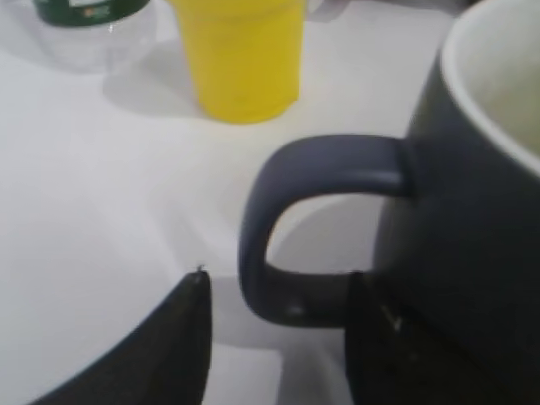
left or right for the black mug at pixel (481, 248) right
